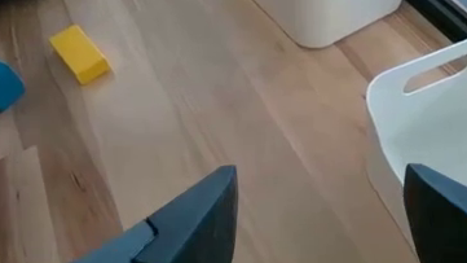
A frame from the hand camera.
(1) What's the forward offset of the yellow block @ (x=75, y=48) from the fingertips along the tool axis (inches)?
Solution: 11.1 in
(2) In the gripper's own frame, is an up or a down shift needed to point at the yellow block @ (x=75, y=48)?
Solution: down
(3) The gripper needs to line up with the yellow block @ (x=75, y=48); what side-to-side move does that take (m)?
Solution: 0.204 m left
